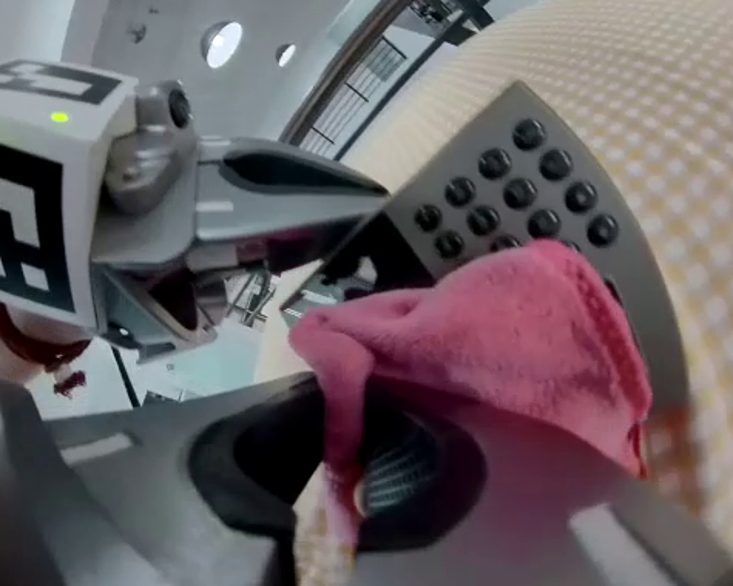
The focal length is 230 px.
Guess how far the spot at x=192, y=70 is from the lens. I'd say 2.380 metres.
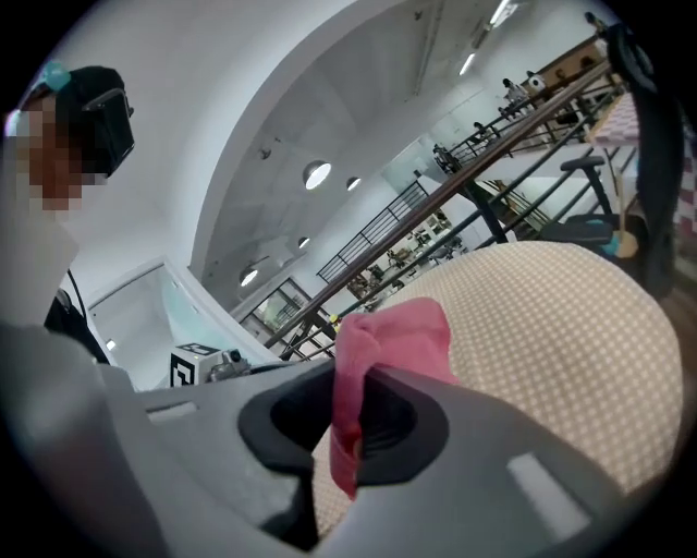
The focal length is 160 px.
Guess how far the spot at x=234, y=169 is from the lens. I'd say 1.090 metres.
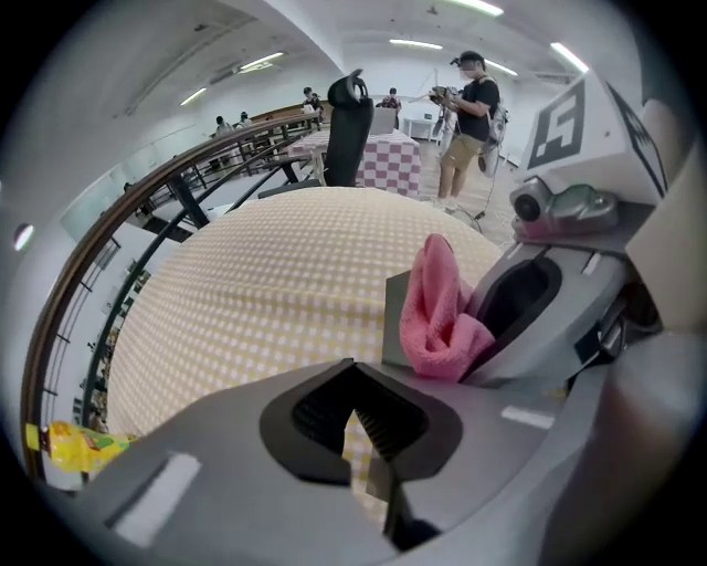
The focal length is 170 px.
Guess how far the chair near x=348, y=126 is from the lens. I'd say 0.624 metres.
